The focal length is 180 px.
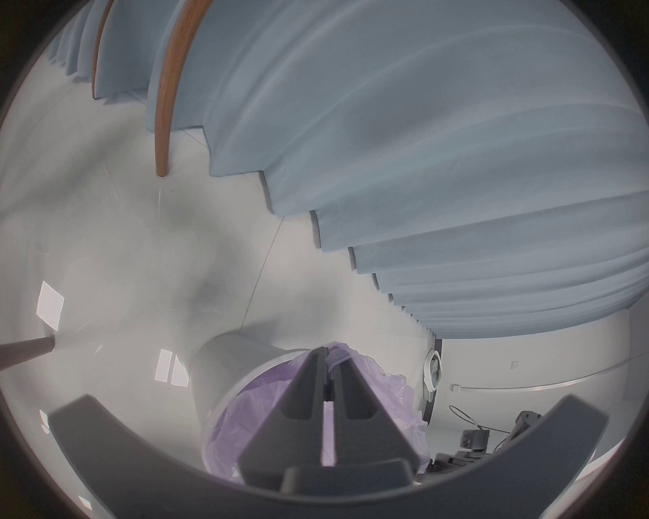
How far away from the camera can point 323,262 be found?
1.957 ft

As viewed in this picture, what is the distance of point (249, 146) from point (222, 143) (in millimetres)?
51

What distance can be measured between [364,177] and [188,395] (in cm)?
56.0

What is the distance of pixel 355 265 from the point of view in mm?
727

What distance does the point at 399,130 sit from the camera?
19.8 cm

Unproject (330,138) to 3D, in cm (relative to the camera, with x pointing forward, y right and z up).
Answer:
(27.3, 1.0, 21.6)

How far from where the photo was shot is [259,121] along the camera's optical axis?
0.224 meters

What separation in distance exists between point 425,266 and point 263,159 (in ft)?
1.781

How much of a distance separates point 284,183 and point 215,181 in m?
0.173

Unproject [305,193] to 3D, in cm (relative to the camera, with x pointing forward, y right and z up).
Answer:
(34.3, -3.9, 13.7)

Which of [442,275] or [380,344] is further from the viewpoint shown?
[380,344]

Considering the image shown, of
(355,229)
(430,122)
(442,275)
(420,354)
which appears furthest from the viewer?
(420,354)

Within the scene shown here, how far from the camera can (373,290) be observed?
32.36 inches

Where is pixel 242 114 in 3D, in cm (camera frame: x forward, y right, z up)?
(19.7, -12.1, 21.7)

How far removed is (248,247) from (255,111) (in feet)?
0.962

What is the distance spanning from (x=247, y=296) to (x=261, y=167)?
0.320 metres

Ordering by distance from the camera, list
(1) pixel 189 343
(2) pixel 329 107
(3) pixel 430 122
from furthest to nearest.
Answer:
(1) pixel 189 343 → (2) pixel 329 107 → (3) pixel 430 122

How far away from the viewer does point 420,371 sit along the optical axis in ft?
4.324

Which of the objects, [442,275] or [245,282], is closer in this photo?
[245,282]

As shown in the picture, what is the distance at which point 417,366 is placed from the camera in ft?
4.179

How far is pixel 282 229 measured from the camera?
19.28 inches

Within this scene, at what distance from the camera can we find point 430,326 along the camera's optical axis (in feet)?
4.733

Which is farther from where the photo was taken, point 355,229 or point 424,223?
point 355,229
